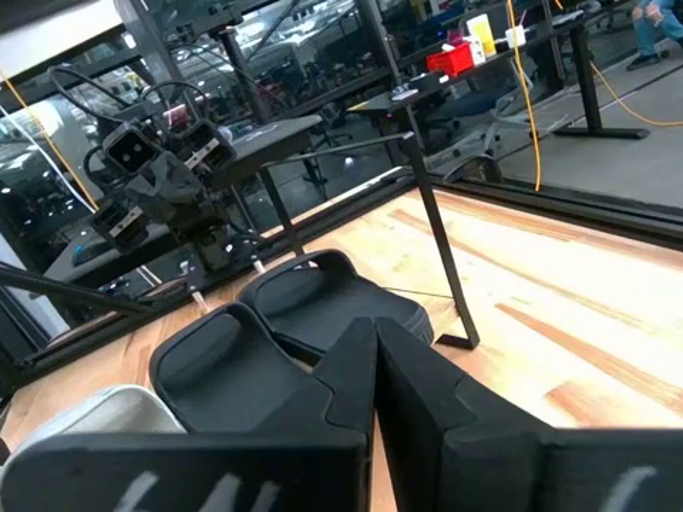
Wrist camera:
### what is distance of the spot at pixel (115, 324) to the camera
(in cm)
about 72.6 cm

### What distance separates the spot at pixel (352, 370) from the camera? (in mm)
about 76 mm

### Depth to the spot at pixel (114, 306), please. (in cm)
about 71.4 cm

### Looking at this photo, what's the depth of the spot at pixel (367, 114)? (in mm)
about 2664 mm

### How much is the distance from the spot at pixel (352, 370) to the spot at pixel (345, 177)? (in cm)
about 384.6 cm

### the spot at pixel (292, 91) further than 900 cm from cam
no

